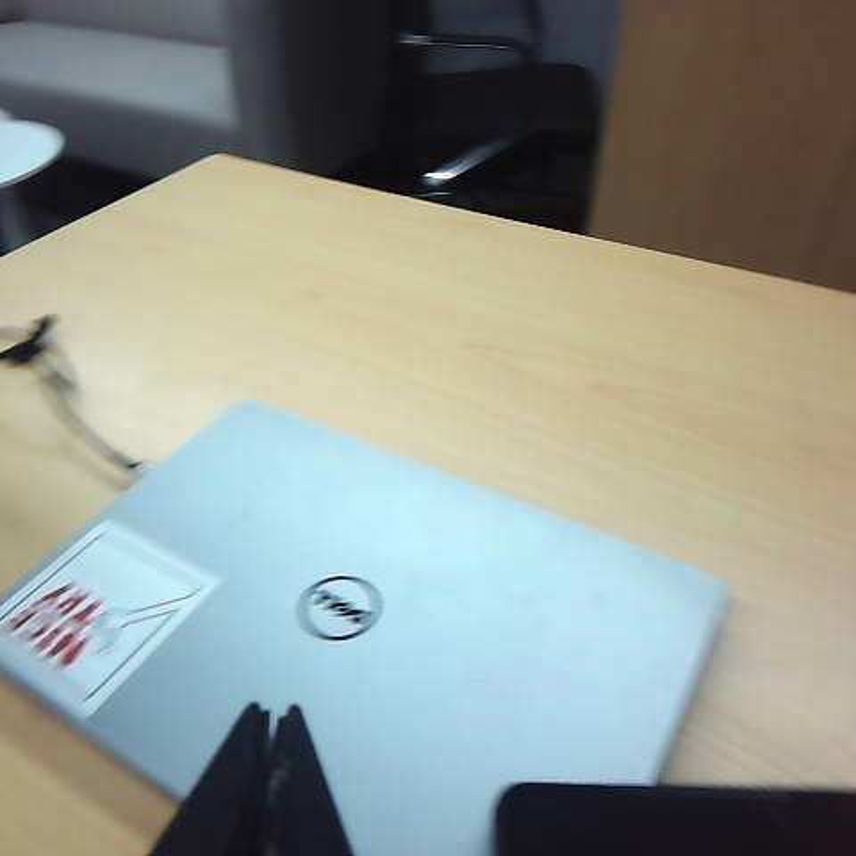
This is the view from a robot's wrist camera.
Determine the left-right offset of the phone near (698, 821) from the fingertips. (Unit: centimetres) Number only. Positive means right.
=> +14.0
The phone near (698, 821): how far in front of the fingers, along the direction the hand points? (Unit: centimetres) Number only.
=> 12.9
